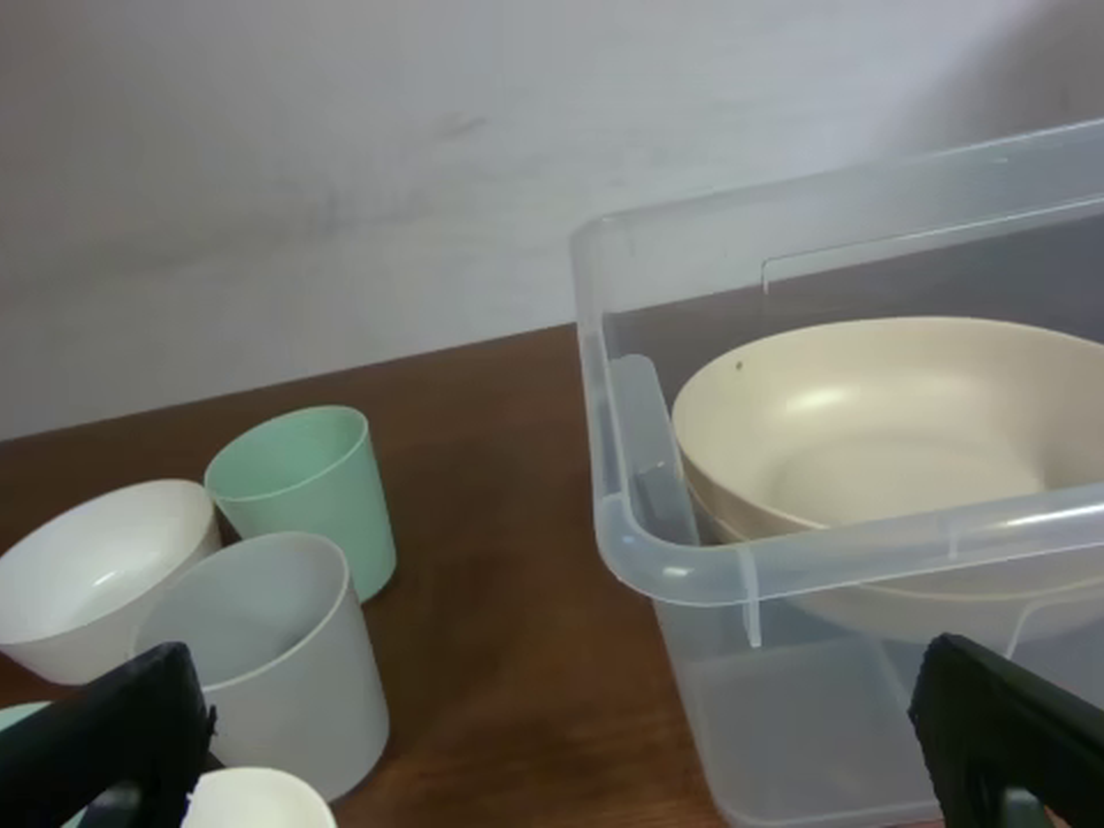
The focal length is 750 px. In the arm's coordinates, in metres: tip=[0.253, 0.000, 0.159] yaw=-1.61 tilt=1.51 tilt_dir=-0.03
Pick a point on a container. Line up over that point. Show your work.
Container: pixel (1100, 231)
Spot straight below the gripper: below the image
Error right in the image ≈ 0.269 m
Error up in the image ≈ 0.320 m
Image right, in the arm's axes = (cos(yaw), sin(yaw)) = (cos(-1.61), sin(-1.61)) = (-0.039, -0.999)
Image up, in the arm's axes = (-sin(yaw), cos(yaw)) = (0.999, -0.039)
Move = error right × image right + error up × image up = 0.269 × (-0.039, -0.999) + 0.320 × (0.999, -0.039) = (0.309, -0.281) m
Goal = tip + move = (0.253, 0.000) + (0.309, -0.281) = (0.562, -0.281) m
Distance to move = √(0.309² + (-0.281)²) = 0.418 m
Lined up before the move (within 0.02 m)? 0.418 ≥ 0.02, so no
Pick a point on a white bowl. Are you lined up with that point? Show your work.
White bowl: pixel (63, 596)
Spot straight below the gripper: below the image
Error right in the image ≈ -0.305 m
Error up in the image ≈ 0.231 m
Image right, in the arm's axes = (cos(yaw), sin(yaw)) = (cos(-1.61), sin(-1.61)) = (-0.039, -0.999)
Image up, in the arm's axes = (-sin(yaw), cos(yaw)) = (0.999, -0.039)
Move = error right × image right + error up × image up = -0.305 × (-0.039, -0.999) + 0.231 × (0.999, -0.039) = (0.243, 0.296) m
Goal = tip + move = (0.253, 0.000) + (0.243, 0.296) = (0.496, 0.296) m
Distance to move = √(0.243² + 0.296²) = 0.383 m
Lined up (within 0.02 m)? 0.383 ≥ 0.02, so no
